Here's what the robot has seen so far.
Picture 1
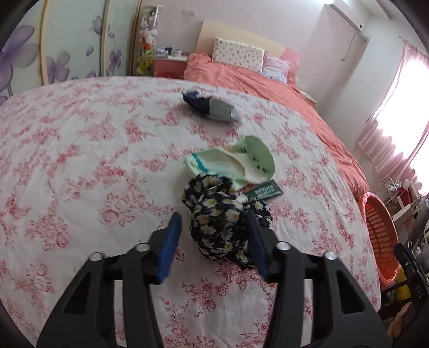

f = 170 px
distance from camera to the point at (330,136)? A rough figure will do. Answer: 1.17 m
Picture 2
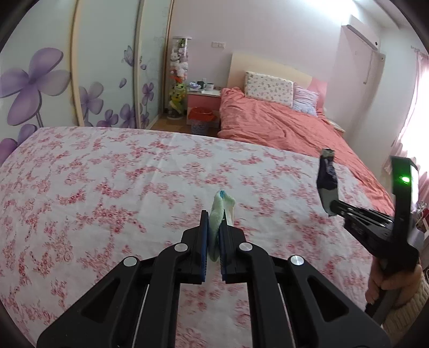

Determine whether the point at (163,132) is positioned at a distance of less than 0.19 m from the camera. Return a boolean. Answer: false
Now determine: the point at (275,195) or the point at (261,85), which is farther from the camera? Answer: the point at (261,85)
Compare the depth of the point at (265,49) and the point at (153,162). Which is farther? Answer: the point at (265,49)
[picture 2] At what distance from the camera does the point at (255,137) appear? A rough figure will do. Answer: 1.02 m
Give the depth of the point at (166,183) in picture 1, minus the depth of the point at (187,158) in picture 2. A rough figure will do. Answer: -0.15 m
